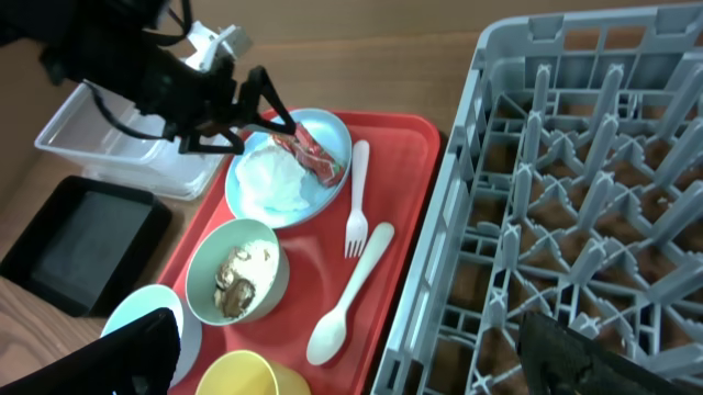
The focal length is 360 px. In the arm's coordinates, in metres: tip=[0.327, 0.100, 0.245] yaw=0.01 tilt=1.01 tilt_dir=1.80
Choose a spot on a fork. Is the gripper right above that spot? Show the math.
Fork: pixel (357, 225)
Going straight down, the gripper lands at: (443, 384)
Offset right in the image ≈ -0.073 m
Offset up in the image ≈ 0.157 m
Image right, in the arm's axes = (cos(yaw), sin(yaw)) = (cos(0.01), sin(0.01)) = (1.000, 0.010)
Image up, in the arm's axes = (-sin(yaw), cos(yaw)) = (-0.010, 1.000)
Move = offset right × image right + offset up × image up = -0.073 × (1.000, 0.010) + 0.157 × (-0.010, 1.000) = (-0.075, 0.156) m
Target = tip + move = (0.327, 0.100) + (-0.075, 0.156) = (0.252, 0.256) m
Distance to move = √((-0.075)² + 0.156²) = 0.173 m
Lined up (within 0.02 m)? 0.173 ≥ 0.02, so no
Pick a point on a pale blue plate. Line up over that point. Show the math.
Pale blue plate: pixel (325, 126)
Going straight down, the gripper lands at: (443, 384)
Offset right in the image ≈ -0.115 m
Offset up in the image ≈ 0.307 m
Image right, in the arm's axes = (cos(yaw), sin(yaw)) = (cos(0.01), sin(0.01)) = (1.000, 0.010)
Image up, in the arm's axes = (-sin(yaw), cos(yaw)) = (-0.010, 1.000)
Move = offset right × image right + offset up × image up = -0.115 × (1.000, 0.010) + 0.307 × (-0.010, 1.000) = (-0.118, 0.306) m
Target = tip + move = (0.327, 0.100) + (-0.118, 0.306) = (0.209, 0.406) m
Distance to move = √((-0.118)² + 0.306²) = 0.328 m
Lined up already (within 0.02 m)? 0.328 ≥ 0.02, so no
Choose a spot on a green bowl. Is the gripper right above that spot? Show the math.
Green bowl: pixel (237, 232)
Going straight down, the gripper lands at: (443, 384)
Offset right in the image ≈ -0.213 m
Offset up in the image ≈ 0.160 m
Image right, in the arm's axes = (cos(yaw), sin(yaw)) = (cos(0.01), sin(0.01)) = (1.000, 0.010)
Image up, in the arm's axes = (-sin(yaw), cos(yaw)) = (-0.010, 1.000)
Move = offset right × image right + offset up × image up = -0.213 × (1.000, 0.010) + 0.160 × (-0.010, 1.000) = (-0.215, 0.158) m
Target = tip + move = (0.327, 0.100) + (-0.215, 0.158) = (0.112, 0.258) m
Distance to move = √((-0.215)² + 0.158²) = 0.267 m
Lined up (within 0.02 m)? 0.267 ≥ 0.02, so no
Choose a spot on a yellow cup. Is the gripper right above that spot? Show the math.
Yellow cup: pixel (240, 374)
Going straight down, the gripper lands at: (443, 384)
Offset right in the image ≈ -0.170 m
Offset up in the image ≈ 0.007 m
Image right, in the arm's axes = (cos(yaw), sin(yaw)) = (cos(0.01), sin(0.01)) = (1.000, 0.010)
Image up, in the arm's axes = (-sin(yaw), cos(yaw)) = (-0.010, 1.000)
Move = offset right × image right + offset up × image up = -0.170 × (1.000, 0.010) + 0.007 × (-0.010, 1.000) = (-0.170, 0.005) m
Target = tip + move = (0.327, 0.100) + (-0.170, 0.005) = (0.157, 0.105) m
Distance to move = √((-0.170)² + 0.005²) = 0.170 m
Lined up (within 0.02 m)? 0.170 ≥ 0.02, so no
